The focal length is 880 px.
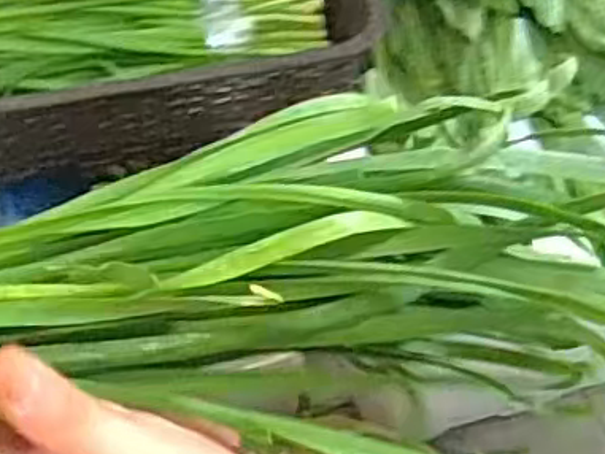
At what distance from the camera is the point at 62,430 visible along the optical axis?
256 mm

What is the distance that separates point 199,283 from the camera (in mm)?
278

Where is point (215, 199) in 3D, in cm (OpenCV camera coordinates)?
(-3.1, -1.0, 30.8)

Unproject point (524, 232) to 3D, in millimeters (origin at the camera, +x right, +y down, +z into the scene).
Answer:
(78, 2, 327)

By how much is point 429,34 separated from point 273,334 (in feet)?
1.731

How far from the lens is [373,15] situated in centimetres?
64.3

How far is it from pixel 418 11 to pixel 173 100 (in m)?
0.256

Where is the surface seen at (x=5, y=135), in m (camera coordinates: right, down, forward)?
(-0.219, -0.067, 0.634)

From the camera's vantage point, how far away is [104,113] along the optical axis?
25.29 inches

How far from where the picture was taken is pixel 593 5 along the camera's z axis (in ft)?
2.463

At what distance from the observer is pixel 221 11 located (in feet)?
2.381

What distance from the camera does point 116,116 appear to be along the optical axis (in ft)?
2.120

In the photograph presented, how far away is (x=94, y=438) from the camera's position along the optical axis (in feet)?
0.856

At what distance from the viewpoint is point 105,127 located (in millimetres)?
651
